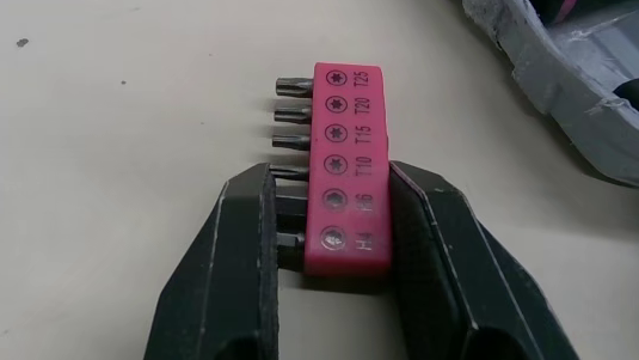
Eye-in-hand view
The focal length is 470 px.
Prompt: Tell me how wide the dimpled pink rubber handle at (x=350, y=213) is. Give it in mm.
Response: That'd be about 16 mm.

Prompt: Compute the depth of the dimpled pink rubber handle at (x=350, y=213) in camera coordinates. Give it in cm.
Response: I'd estimate 8.7 cm.

